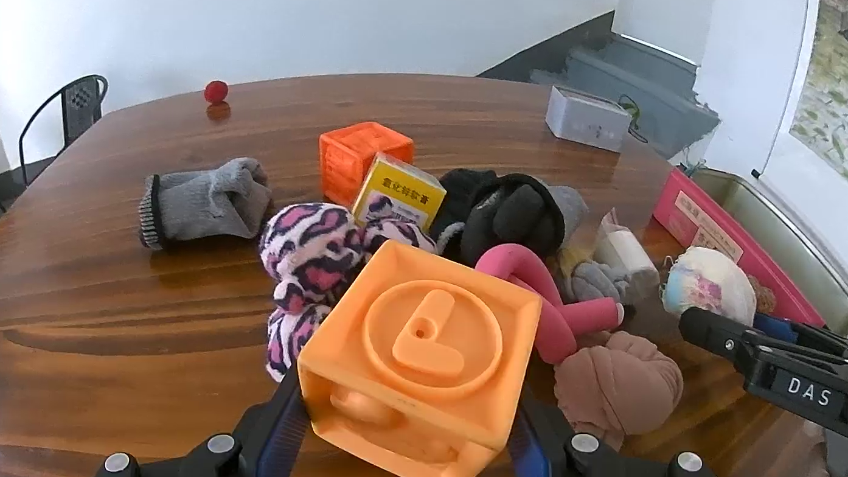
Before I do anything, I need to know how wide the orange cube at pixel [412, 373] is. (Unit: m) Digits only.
0.05
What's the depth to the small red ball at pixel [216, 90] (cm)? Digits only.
49
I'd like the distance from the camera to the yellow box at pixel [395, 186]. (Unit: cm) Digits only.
21
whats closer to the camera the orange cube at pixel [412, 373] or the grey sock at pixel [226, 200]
orange cube
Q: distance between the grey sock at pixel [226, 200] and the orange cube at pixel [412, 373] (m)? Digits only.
0.19
